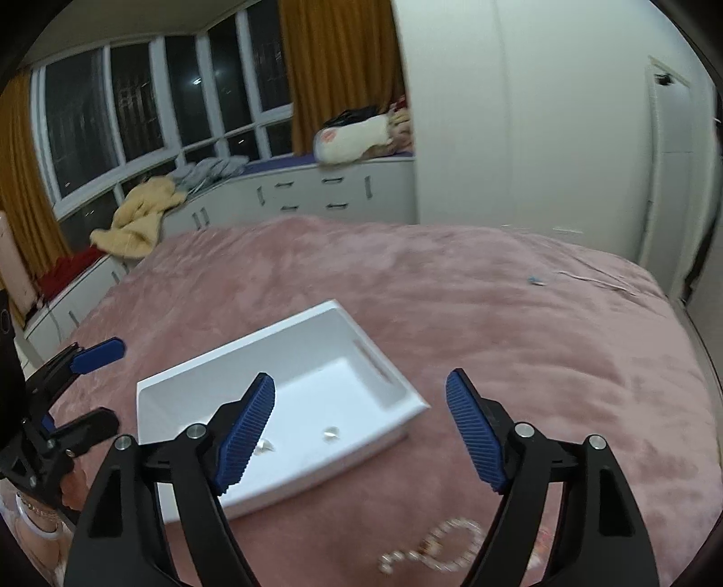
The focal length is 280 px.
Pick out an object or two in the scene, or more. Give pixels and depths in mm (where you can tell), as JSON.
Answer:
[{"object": "pearl bracelet", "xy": [445, 544]}, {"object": "white tray", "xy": [190, 384], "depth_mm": 285}, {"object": "bed", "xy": [497, 316], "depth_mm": 408}]

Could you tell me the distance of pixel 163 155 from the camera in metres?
1.672

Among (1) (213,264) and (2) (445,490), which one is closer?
(2) (445,490)

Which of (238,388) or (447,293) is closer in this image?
(238,388)

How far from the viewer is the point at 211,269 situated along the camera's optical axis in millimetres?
569

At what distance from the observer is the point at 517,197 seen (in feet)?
3.263

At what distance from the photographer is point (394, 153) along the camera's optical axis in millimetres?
1363

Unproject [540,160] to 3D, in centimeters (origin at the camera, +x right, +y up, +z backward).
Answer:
(73.5, 57.6, -86.3)

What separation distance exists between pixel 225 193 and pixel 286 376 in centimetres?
190.9

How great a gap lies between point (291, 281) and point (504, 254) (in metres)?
0.451

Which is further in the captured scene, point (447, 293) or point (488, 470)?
point (447, 293)

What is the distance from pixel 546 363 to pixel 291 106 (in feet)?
7.840

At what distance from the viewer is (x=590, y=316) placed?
36.2 cm

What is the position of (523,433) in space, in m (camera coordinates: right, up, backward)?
(0.049, -0.041, -0.067)

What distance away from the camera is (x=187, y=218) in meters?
1.504

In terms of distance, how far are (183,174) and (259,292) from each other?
2.000 m

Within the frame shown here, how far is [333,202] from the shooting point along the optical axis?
64.22 inches

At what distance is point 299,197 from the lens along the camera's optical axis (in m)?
1.681
